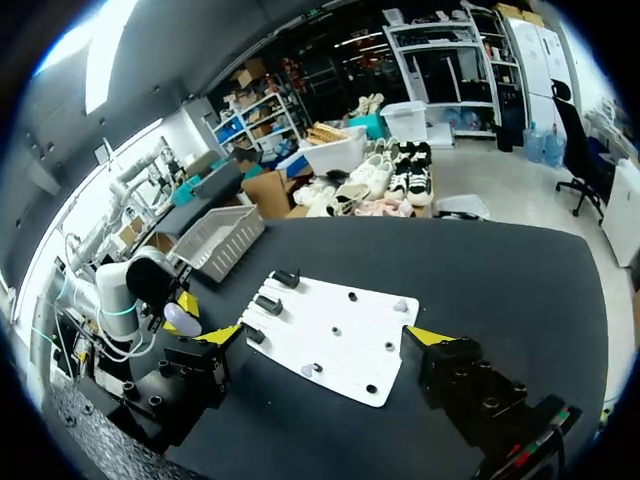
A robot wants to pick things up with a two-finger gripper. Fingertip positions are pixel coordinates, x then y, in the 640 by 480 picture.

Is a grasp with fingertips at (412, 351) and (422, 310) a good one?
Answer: No

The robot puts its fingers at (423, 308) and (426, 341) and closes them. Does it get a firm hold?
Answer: No

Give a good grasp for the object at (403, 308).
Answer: [[401, 328], [402, 298]]

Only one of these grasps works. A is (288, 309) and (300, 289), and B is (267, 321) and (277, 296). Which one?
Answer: B

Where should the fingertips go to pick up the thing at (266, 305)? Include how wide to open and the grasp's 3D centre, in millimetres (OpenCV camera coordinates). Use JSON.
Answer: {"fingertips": [[264, 321], [279, 295]], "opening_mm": 56, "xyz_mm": [-94, 102, 359]}

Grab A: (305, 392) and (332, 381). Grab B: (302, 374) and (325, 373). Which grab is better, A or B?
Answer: B

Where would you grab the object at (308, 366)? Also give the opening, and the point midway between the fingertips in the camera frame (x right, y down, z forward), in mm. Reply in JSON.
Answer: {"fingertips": [[301, 378], [327, 368]], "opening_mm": 40, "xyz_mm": [-13, 163, 246]}

